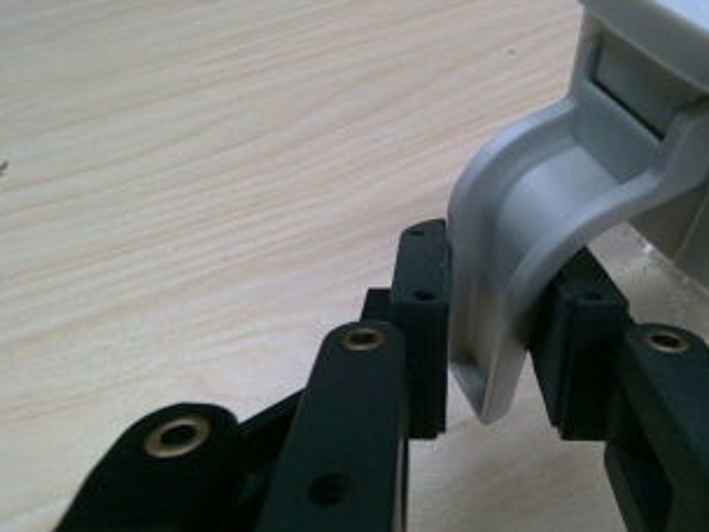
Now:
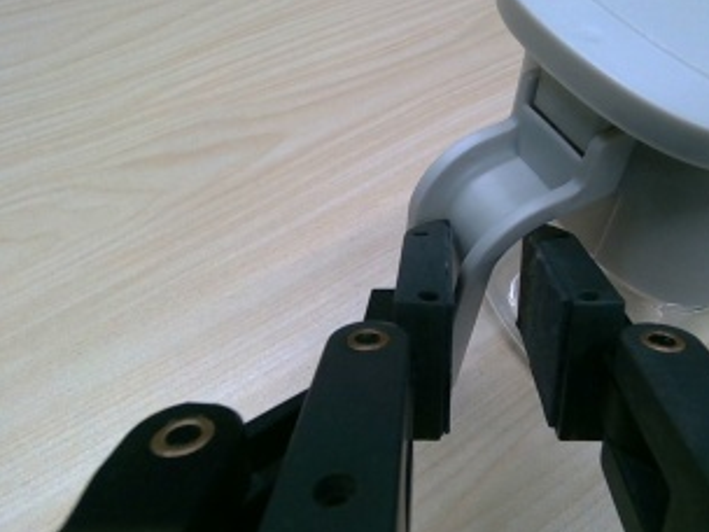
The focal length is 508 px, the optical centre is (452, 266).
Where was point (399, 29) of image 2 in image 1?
hidden
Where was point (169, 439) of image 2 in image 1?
on the gripper
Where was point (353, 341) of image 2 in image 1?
on the gripper
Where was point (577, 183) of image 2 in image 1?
moved
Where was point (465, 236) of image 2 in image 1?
moved
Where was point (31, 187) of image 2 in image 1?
[253, 318]
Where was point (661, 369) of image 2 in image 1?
on the gripper
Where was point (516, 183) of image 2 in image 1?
moved
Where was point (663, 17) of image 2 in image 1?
out of view
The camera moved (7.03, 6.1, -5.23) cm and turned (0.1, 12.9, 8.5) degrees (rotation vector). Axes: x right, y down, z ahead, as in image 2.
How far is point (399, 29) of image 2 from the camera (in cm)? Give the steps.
Same point in image 1: hidden, so can't triangulate
Estimated depth ≈ 28.1 cm
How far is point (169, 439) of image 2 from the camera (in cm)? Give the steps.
Same point in image 1: it moves with the camera, so can't triangulate
Estimated depth ≈ 6.0 cm
